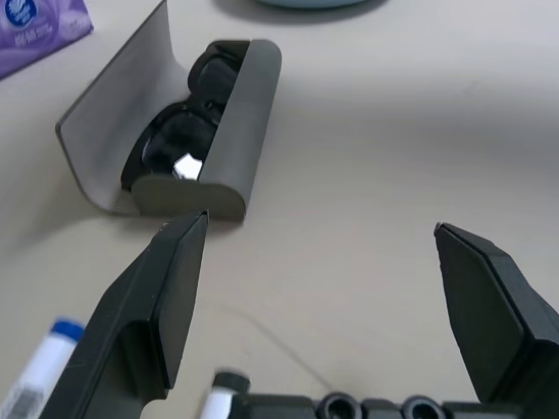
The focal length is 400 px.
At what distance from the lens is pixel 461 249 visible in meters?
0.108

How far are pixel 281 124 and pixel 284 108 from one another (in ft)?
0.064

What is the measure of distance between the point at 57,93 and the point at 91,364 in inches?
12.12

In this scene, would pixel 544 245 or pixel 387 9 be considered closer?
pixel 544 245

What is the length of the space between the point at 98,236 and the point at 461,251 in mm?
181

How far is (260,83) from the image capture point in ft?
0.875

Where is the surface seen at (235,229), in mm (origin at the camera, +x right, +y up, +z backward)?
(-23, -11, -213)

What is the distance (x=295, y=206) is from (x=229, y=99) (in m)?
0.087

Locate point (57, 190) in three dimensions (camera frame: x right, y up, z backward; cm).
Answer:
(-13.2, 1.2, -24.0)

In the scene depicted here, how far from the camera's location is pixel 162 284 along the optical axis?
0.086 m

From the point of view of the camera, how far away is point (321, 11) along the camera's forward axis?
39.8 centimetres

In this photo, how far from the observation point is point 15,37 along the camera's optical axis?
32.5cm

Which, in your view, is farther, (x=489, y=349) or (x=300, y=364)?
(x=300, y=364)

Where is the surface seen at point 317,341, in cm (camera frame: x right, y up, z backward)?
(1.6, -5.6, -17.0)

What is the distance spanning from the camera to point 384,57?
33.1 cm

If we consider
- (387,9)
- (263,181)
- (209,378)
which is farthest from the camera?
(387,9)

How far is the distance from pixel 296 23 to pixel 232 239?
0.857ft

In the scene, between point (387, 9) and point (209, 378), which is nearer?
point (209, 378)

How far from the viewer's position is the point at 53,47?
1.168ft

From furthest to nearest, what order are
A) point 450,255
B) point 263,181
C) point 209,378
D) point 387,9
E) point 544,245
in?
point 387,9 > point 263,181 > point 544,245 > point 209,378 > point 450,255

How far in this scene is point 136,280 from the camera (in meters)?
0.087

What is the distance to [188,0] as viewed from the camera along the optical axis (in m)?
0.430

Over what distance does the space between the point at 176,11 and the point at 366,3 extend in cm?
19.5
